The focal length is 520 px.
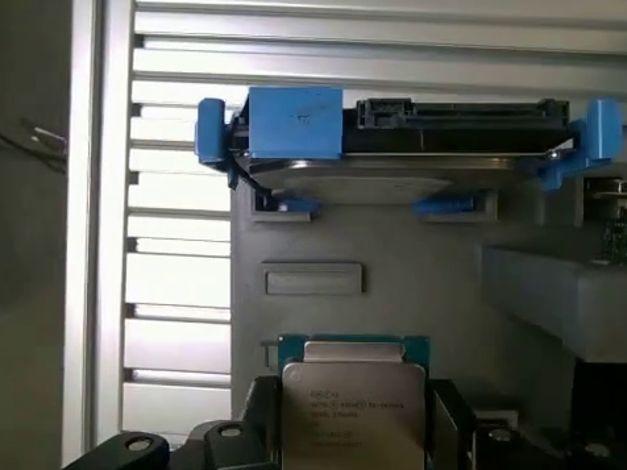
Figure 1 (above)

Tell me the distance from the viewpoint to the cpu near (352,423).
~13.3 centimetres.
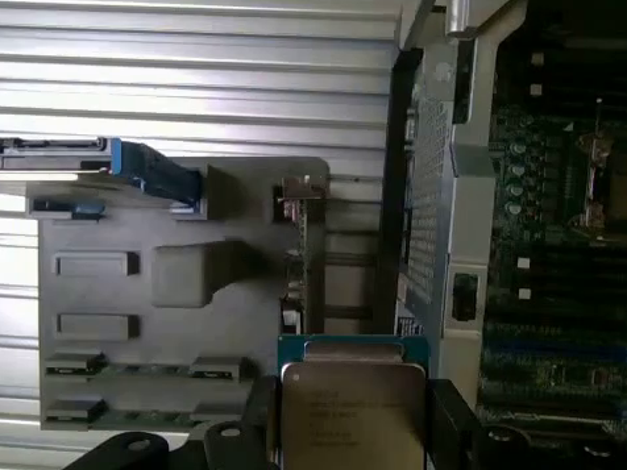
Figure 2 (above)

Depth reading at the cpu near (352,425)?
~13.6 centimetres.
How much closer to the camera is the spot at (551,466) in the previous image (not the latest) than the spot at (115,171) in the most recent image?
13.0 centimetres.
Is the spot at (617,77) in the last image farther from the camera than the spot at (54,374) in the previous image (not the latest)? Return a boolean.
False
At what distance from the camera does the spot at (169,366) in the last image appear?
~38.0 centimetres.
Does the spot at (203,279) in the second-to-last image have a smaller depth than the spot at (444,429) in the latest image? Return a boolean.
False
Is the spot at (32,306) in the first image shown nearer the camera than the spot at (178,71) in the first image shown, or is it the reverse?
The spot at (178,71) in the first image shown.
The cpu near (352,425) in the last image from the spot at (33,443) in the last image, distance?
~36.6 centimetres.
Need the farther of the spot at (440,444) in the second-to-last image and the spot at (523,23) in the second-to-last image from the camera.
The spot at (523,23) in the second-to-last image.
